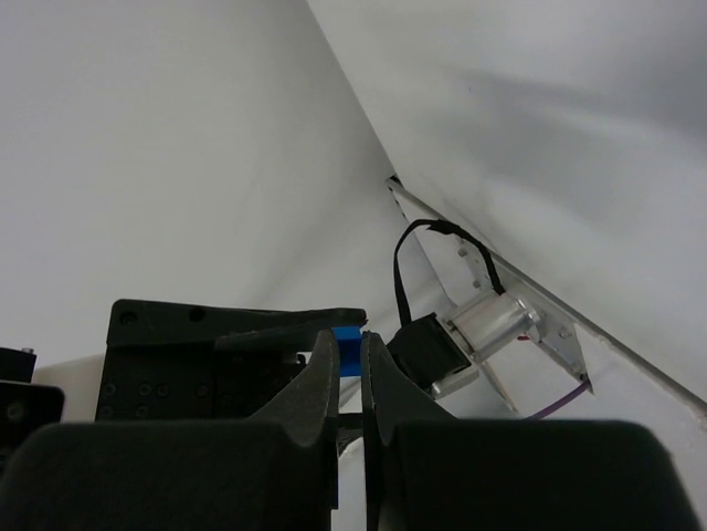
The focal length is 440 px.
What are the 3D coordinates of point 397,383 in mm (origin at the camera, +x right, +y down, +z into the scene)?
(7, 24, 91)

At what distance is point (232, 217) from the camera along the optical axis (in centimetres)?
69.6

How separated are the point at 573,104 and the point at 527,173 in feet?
0.292

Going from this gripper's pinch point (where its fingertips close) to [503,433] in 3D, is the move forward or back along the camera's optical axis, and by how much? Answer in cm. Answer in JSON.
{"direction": "back", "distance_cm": 11.6}

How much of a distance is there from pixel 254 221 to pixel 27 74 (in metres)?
0.338

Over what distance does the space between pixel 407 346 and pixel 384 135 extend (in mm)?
286

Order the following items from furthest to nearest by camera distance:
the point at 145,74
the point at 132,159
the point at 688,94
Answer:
1. the point at 132,159
2. the point at 145,74
3. the point at 688,94

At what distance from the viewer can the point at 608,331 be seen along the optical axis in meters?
0.354

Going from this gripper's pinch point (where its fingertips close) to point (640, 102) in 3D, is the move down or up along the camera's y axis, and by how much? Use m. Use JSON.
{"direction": "up", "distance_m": 0.094}

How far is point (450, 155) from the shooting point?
42.1 centimetres

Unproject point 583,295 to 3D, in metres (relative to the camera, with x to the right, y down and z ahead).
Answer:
(0.182, 0.020, 0.353)

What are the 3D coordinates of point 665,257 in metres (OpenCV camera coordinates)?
(0.165, -0.007, 0.233)

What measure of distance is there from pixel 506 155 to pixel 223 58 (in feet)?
1.457

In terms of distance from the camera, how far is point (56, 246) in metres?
0.625

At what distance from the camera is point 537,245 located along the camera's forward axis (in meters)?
0.371

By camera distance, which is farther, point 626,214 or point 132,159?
point 132,159

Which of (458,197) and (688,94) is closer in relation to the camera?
(688,94)

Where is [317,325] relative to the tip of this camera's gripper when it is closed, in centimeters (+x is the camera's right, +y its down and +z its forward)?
(-1.5, 0.1, 2.8)

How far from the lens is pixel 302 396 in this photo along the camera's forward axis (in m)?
0.084

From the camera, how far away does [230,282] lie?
2.456ft

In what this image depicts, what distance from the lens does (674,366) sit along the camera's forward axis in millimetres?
297

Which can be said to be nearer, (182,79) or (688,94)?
(688,94)

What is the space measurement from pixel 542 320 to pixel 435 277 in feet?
1.508

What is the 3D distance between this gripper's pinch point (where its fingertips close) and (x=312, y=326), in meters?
0.034

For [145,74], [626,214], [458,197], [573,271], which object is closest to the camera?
[626,214]

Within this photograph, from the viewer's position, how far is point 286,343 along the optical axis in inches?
7.97
